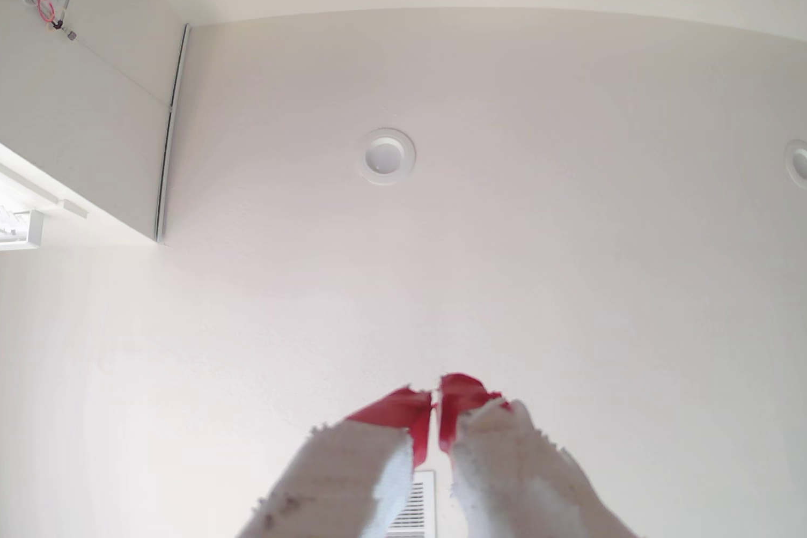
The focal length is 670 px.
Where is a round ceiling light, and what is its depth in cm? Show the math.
Position in the image: (387, 148)
Edges: (359, 153), (415, 160)
Apparent span = √((415 − 359)² + (160 − 153)²) = 56 px
Actual span ≈ 4.8 cm
Depth = focal length × actual span / apparent span = 670 × 4.8 / 56 = 57.4 cm
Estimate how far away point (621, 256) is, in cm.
50.4
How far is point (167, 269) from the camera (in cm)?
56.8
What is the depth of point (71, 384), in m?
0.56
